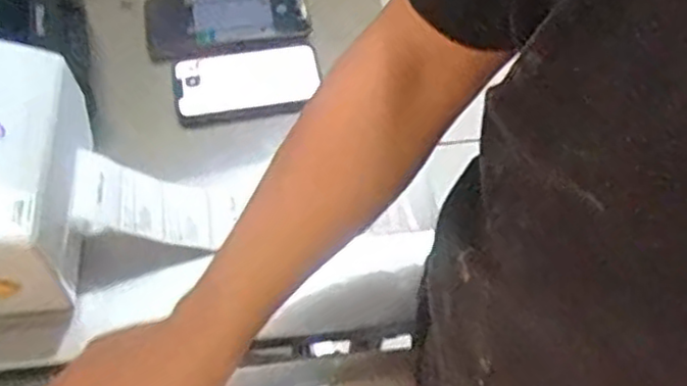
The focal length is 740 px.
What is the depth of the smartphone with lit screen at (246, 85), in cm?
72.9
